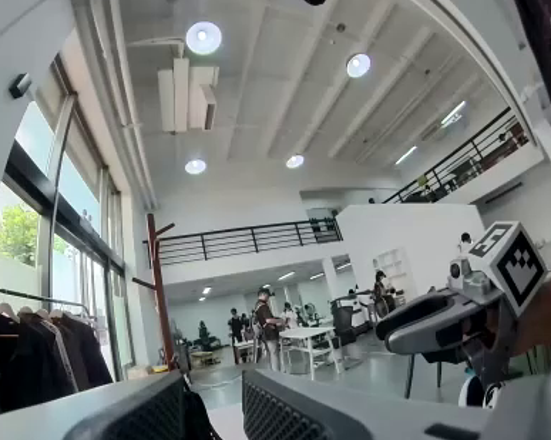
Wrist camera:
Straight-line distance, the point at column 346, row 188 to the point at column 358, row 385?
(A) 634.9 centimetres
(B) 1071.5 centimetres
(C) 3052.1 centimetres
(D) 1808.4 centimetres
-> (A) 634.9 centimetres
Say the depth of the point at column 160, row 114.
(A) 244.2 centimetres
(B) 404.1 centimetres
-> (B) 404.1 centimetres
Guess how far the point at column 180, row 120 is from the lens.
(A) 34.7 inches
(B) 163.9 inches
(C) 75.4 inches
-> (B) 163.9 inches
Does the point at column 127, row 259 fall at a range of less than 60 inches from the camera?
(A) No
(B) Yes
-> (A) No
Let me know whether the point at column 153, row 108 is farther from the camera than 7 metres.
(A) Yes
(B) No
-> (B) No
